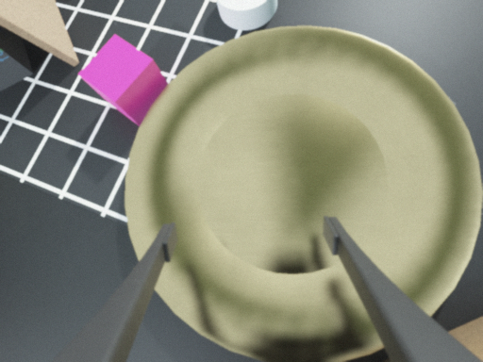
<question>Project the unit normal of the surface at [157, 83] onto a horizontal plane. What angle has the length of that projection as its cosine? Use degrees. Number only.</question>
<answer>0</answer>
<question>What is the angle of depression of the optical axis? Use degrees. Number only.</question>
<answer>72</answer>
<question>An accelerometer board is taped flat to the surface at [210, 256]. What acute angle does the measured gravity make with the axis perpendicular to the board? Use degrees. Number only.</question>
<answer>19</answer>
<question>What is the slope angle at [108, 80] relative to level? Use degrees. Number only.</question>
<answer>0</answer>
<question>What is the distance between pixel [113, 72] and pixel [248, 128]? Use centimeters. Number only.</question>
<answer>10.4</answer>
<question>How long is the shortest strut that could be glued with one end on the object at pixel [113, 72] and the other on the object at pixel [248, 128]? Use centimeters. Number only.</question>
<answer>0.6</answer>
